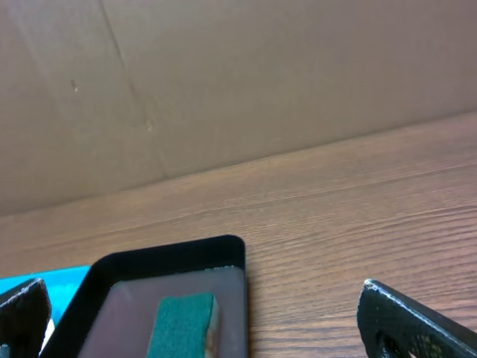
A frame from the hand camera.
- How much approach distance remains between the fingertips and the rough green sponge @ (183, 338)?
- 11.7cm
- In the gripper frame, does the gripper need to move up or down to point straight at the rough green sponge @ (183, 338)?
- Down
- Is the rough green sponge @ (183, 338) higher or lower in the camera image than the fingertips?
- Lower
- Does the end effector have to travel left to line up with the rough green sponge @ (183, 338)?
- Yes
